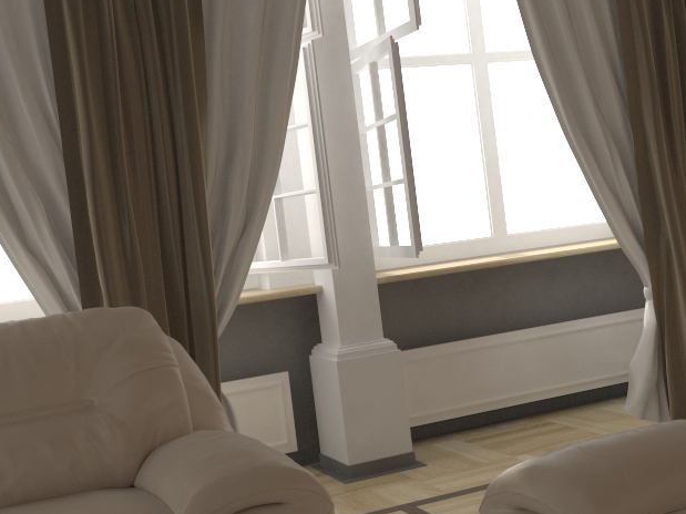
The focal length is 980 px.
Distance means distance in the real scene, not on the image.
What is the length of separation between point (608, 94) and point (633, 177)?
382mm

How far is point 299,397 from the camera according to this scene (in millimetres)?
4431

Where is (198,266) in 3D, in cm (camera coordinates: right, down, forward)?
(-50, 3, 340)

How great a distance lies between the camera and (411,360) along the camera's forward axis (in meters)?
4.53

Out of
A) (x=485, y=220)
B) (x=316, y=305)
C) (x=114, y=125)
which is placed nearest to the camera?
(x=114, y=125)

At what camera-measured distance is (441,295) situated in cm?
474

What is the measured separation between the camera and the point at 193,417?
108 inches

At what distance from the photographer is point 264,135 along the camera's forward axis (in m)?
3.64

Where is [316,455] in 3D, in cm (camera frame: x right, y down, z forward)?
(-12, 90, 446)

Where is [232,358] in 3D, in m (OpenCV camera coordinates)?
(-0.49, 0.45, 4.30)

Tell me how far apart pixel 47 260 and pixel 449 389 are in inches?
82.1

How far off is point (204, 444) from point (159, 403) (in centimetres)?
26

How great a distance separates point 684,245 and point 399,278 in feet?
3.96

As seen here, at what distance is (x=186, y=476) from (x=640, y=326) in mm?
3406

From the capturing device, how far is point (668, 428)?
205 centimetres

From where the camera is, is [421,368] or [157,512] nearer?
[157,512]

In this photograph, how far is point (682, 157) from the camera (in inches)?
172

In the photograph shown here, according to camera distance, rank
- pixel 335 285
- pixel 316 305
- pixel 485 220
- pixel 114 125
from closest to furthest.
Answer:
pixel 114 125, pixel 335 285, pixel 316 305, pixel 485 220

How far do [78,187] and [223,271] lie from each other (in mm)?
613

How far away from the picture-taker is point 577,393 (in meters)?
5.04

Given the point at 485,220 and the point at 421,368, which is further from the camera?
the point at 485,220

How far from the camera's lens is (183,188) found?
3.42 metres

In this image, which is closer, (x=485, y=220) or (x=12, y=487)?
(x=12, y=487)
